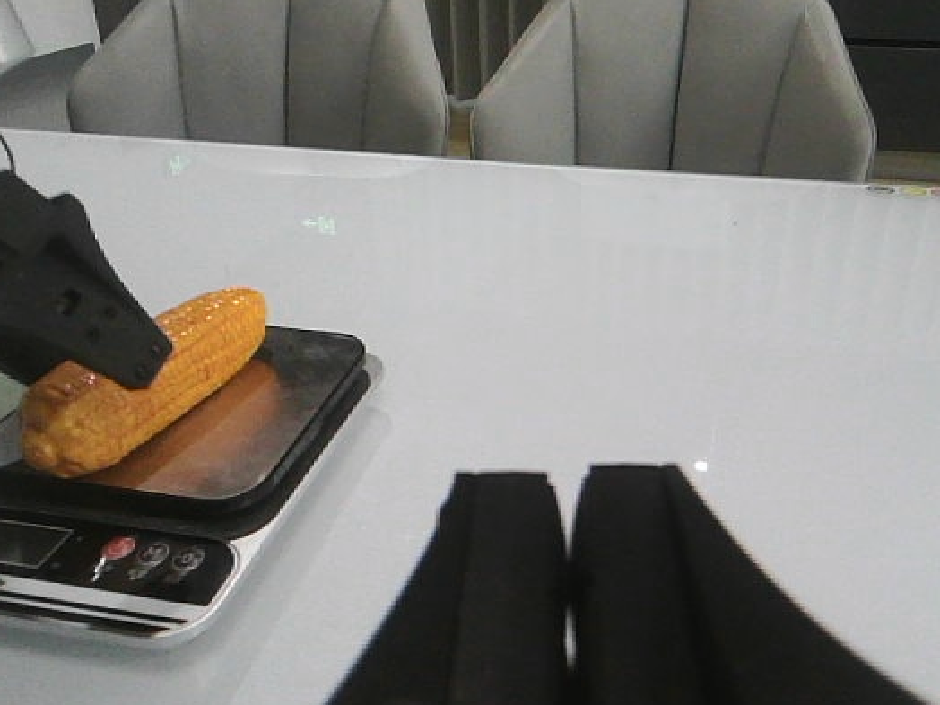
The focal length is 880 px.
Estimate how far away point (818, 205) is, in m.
0.784
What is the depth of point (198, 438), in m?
0.386
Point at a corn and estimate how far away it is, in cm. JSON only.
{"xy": [83, 422], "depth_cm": 34.6}
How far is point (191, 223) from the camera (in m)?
0.728
